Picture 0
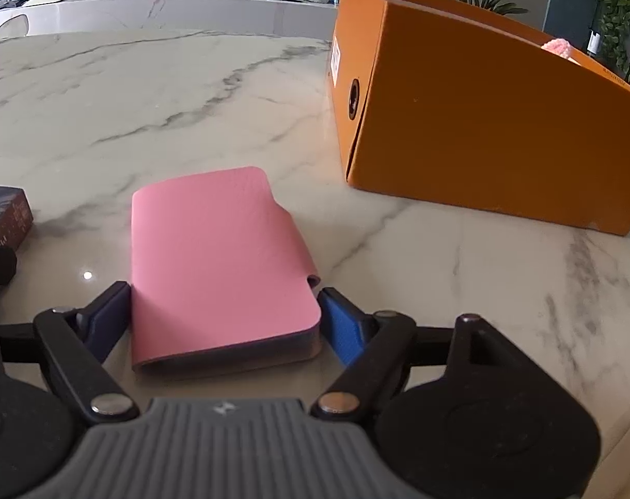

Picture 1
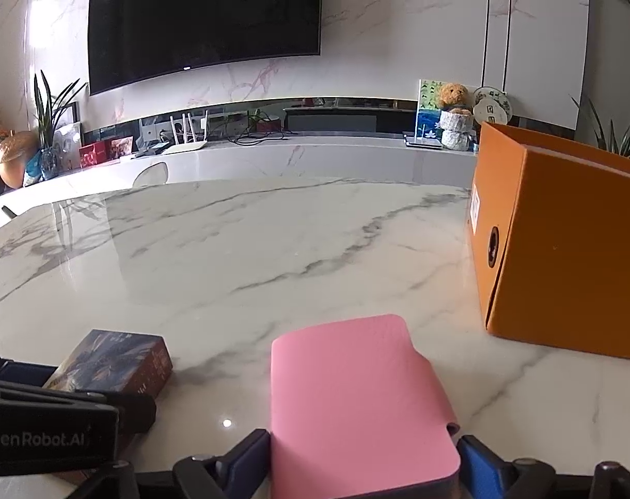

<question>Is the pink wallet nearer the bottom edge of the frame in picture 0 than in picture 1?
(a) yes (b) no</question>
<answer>b</answer>
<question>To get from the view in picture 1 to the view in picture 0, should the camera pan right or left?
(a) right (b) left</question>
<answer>a</answer>
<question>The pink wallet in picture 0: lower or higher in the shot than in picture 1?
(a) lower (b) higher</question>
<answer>b</answer>
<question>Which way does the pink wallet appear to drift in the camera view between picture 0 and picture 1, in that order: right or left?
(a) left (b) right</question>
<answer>b</answer>
